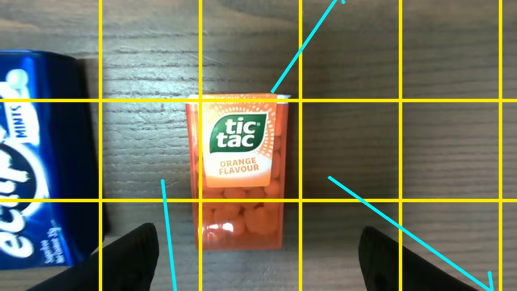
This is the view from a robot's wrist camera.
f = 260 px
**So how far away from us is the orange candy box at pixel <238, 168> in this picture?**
9.8 cm

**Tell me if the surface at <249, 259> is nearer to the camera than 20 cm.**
yes

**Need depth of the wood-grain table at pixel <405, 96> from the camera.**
11.4 cm

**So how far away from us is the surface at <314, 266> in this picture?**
12.7 cm

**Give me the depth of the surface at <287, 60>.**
10.7 cm

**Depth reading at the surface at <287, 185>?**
11.7 cm

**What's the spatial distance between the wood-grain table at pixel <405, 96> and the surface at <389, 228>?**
6.3 cm

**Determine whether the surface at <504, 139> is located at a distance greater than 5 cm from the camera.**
yes

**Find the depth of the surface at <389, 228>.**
12.5 cm

